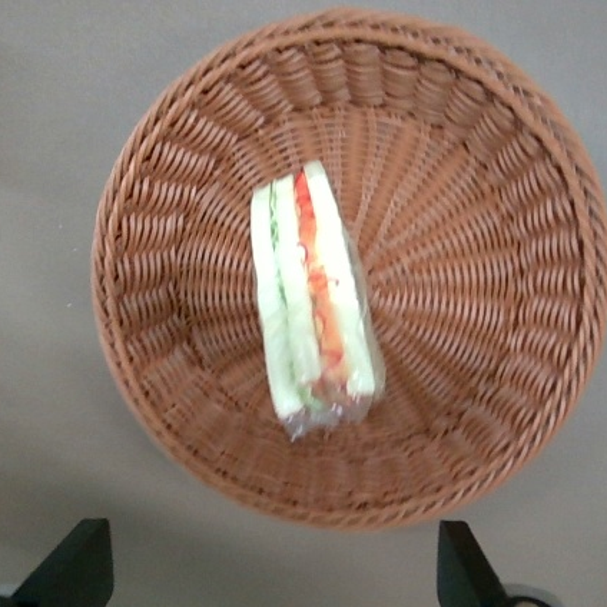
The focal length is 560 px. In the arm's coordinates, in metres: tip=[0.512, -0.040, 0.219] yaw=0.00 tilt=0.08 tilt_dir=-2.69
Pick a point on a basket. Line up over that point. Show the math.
Basket: pixel (464, 178)
Where the gripper would land: (306, 428)
Offset right in the image ≈ 0.087 m
Offset up in the image ≈ 0.119 m
Image right, in the arm's axes = (cos(yaw), sin(yaw)) = (cos(0.00), sin(0.00)) = (1.000, 0.000)
Image up, in the arm's axes = (-sin(yaw), cos(yaw)) = (0.000, 1.000)
Move = offset right × image right + offset up × image up = 0.087 × (1.000, 0.000) + 0.119 × (0.000, 1.000) = (0.087, 0.119) m
Goal = tip + move = (0.512, -0.040) + (0.087, 0.119) = (0.599, 0.079) m
Length of the move = √(0.087² + 0.119²) = 0.147 m
Lined up before moving (within 0.02 m)? 0.147 ≥ 0.02, so no
